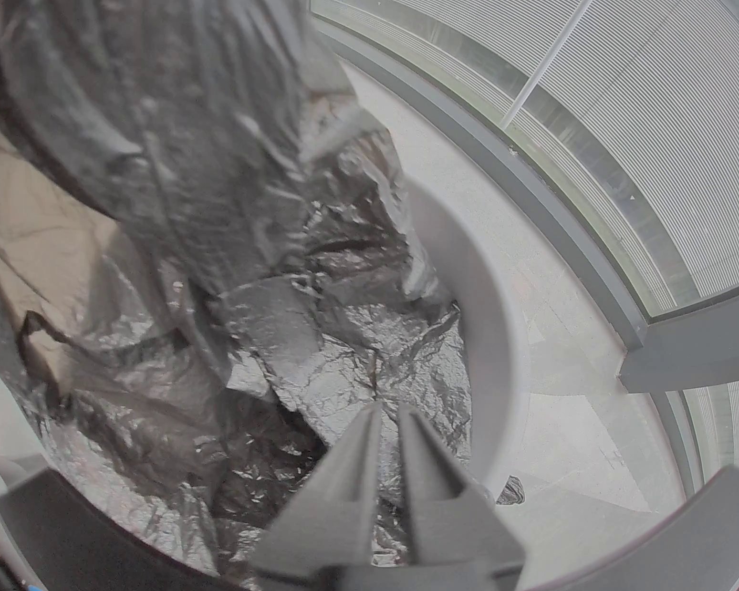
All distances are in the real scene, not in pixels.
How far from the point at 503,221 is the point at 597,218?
8.72 inches

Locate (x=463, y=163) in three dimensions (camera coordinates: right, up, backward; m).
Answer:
(0.196, 0.275, -0.458)

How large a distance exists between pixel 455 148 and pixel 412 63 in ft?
0.898

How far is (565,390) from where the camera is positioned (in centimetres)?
35.3

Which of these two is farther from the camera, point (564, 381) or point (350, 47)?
point (350, 47)

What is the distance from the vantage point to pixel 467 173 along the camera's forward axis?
1.481 feet

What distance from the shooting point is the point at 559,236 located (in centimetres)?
41.1

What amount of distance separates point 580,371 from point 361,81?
2.686ft

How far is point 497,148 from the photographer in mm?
431

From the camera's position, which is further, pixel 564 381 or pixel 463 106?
pixel 463 106

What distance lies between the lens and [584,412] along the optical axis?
0.346m

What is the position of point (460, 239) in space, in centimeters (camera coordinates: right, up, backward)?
(4.9, 3.0, -12.8)

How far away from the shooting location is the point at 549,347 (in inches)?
14.63

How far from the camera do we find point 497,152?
427 millimetres

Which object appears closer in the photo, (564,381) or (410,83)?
(564,381)

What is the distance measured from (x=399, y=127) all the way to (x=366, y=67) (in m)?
0.246

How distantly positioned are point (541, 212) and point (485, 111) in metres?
0.282

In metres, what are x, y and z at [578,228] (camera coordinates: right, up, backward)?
(0.437, 0.134, -0.405)

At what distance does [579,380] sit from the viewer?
36.3 cm

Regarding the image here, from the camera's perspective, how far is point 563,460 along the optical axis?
1.040ft

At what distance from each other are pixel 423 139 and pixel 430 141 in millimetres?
15
